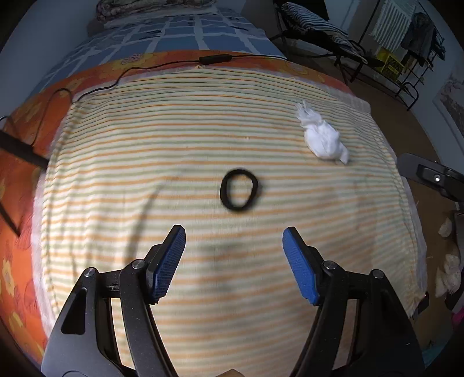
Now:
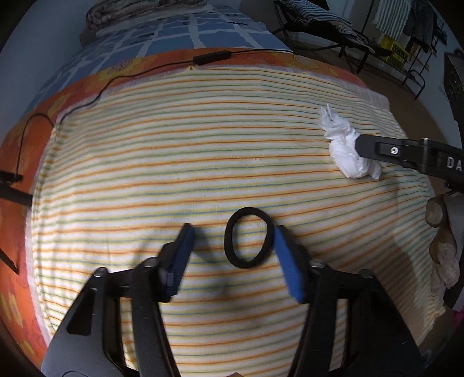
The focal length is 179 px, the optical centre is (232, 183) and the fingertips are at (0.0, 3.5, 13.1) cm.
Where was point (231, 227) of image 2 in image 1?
[226, 182]
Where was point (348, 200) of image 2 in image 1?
[318, 175]
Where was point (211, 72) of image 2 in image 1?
[214, 71]
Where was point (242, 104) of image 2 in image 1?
[238, 98]
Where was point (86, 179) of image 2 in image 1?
[108, 144]
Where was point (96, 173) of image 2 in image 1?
[118, 140]
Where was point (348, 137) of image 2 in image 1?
[320, 127]
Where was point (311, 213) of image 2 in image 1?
[287, 180]
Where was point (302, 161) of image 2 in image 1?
[281, 143]
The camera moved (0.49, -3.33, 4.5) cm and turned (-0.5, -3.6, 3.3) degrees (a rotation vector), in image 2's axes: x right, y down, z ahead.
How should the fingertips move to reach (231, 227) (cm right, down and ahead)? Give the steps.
Same point in image 1: (226, 182)
Lens distortion: small
With the camera's turn undone = (226, 182) rotated by (0.5, 3.6, -3.3) degrees = (237, 180)
Shift in y = 180 - 227 = -47 px
Pixels from centre = 180 - 183 = -3 px
Depth = (focal length · move down - pixels from centre · move ahead) / shift = (179 · (-3.33) - (-3) · 4.5) / (-47) = (-596.07 - (-13.5)) / (-47) = -582.57 / (-47) = 12.4 cm
Right of the camera = (x - centre x) · depth / focal length = (231 - 232) · 12.4 / 179 = -0.1 cm
Down from the camera = (y - centre y) · depth / focal length = (227 - 183) · 12.4 / 179 = 3.0 cm
From the fingertips = (right, down, depth) - fingertips = (-0.1, 3.0, 12.4) - (0.0, 3.5, 13.1) = (-0.1, -0.5, -0.7) cm
If I closed now, would that point be between the fingertips? yes
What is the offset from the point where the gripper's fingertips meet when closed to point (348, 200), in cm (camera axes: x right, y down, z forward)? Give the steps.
Same point in image 1: (318, 175)
Lens distortion: too large to triangulate
Depth by eye ≈ 14.2 cm
Right of the camera ≈ 10.9 cm
Down from the camera ≈ 1.6 cm
From the fingertips = (right, down, depth) - fingertips = (10.9, 1.6, 14.2) - (0.0, 3.5, 13.1) = (10.9, -1.9, 1.1) cm
If I closed now, would that point be between the fingertips? no
